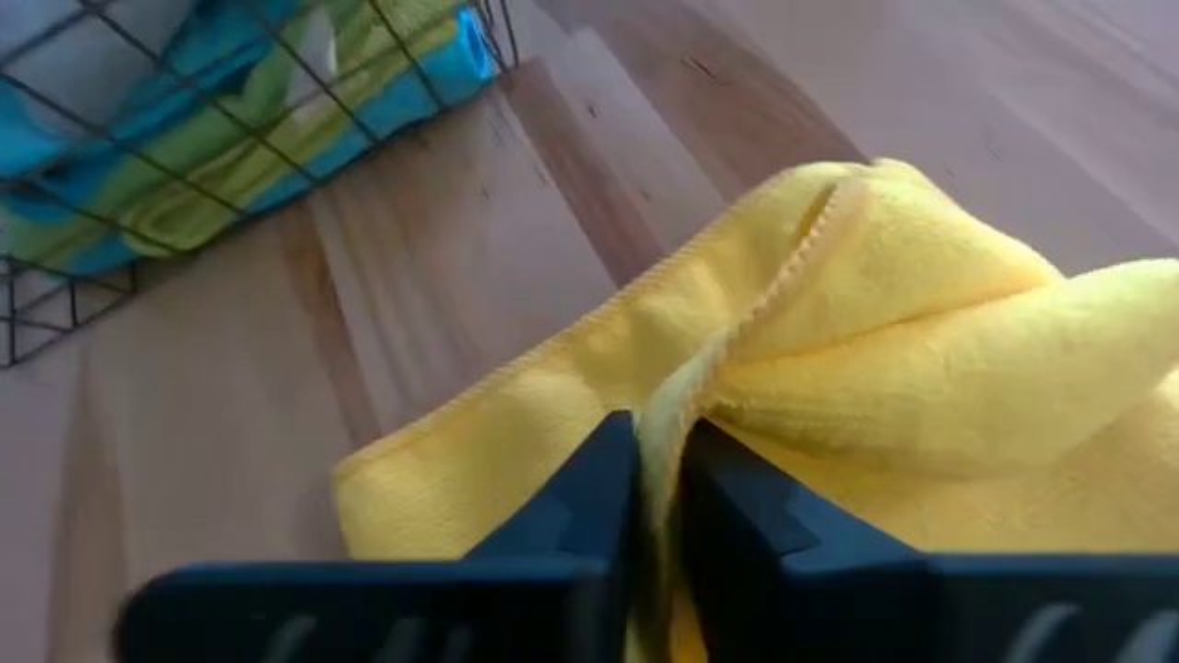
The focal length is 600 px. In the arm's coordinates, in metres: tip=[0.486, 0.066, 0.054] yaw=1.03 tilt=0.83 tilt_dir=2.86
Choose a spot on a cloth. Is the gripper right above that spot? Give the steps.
Cloth: pixel (944, 378)
Going straight down, the gripper lands at: (694, 490)
Gap right in the image ≈ 0.057 m
Gap up in the image ≈ 0.014 m
Image right, in the arm's axes = (cos(yaw), sin(yaw)) = (cos(1.03), sin(1.03)) = (0.515, 0.857)
Image up, in the arm's axes = (-sin(yaw), cos(yaw)) = (-0.857, 0.515)
Move = gap right × image right + gap up × image up = 0.057 × (0.515, 0.857) + 0.014 × (-0.857, 0.515) = (0.017, 0.056) m
New position = tip + move = (0.486, 0.066) + (0.017, 0.056) = (0.503, 0.122) m
Length of the move = √(0.017² + 0.056²) = 0.059 m
Lined up (within 0.02 m)? 0.059 ≥ 0.02, so no
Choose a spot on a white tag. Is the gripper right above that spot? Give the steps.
White tag: pixel (317, 45)
Going straight down, the gripper lands at: (694, 490)
Gap right in the image ≈ -0.104 m
Gap up in the image ≈ 0.134 m
Image right, in the arm's axes = (cos(yaw), sin(yaw)) = (cos(1.03), sin(1.03)) = (0.515, 0.857)
Image up, in the arm's axes = (-sin(yaw), cos(yaw)) = (-0.857, 0.515)
Move = gap right × image right + gap up × image up = -0.104 × (0.515, 0.857) + 0.134 × (-0.857, 0.515) = (-0.168, -0.020) m
New position = tip + move = (0.486, 0.066) + (-0.168, -0.020) = (0.318, 0.046) m
Length of the move = √((-0.168)² + (-0.020)²) = 0.169 m
Lined up (within 0.02 m)? 0.169 ≥ 0.02, so no
